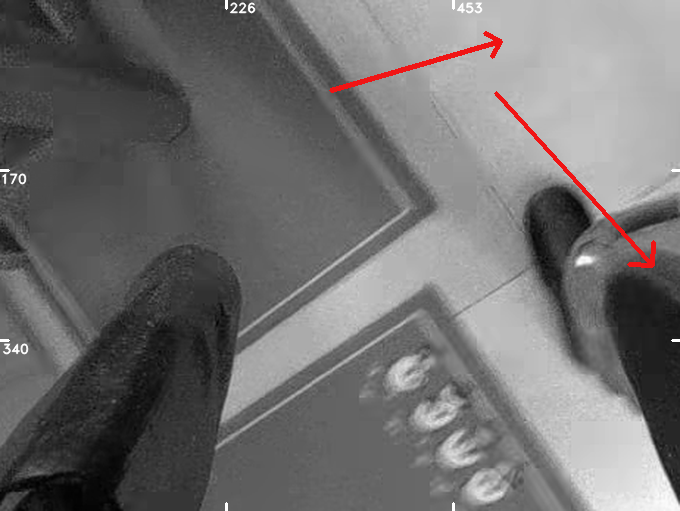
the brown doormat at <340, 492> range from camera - 728 millimeters
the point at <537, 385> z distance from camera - 656 millimeters
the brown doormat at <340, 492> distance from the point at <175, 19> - 577 millimeters
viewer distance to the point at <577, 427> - 650 millimeters
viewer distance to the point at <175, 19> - 678 millimeters
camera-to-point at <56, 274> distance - 758 millimeters
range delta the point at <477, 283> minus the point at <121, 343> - 588 millimeters
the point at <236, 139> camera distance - 687 millimeters
